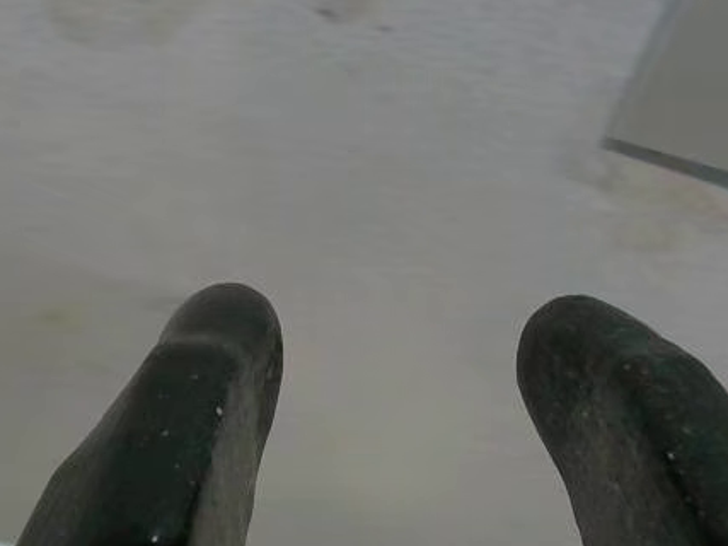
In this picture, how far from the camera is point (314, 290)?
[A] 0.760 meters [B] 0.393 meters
[B] 0.393 meters
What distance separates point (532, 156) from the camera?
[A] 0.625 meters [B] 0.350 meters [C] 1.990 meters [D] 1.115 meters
[B] 0.350 meters
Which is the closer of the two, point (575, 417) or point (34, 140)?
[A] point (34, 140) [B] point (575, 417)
[B] point (575, 417)
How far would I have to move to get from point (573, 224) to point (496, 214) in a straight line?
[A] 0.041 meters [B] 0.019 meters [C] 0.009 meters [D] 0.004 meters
[A] 0.041 meters
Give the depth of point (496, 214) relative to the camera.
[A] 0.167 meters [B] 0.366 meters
[B] 0.366 meters
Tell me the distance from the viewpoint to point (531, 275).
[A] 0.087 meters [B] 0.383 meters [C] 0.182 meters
[B] 0.383 meters
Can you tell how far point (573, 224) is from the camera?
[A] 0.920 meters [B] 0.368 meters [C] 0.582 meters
[B] 0.368 meters
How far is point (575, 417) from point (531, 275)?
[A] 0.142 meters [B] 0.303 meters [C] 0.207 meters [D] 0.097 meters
[B] 0.303 meters
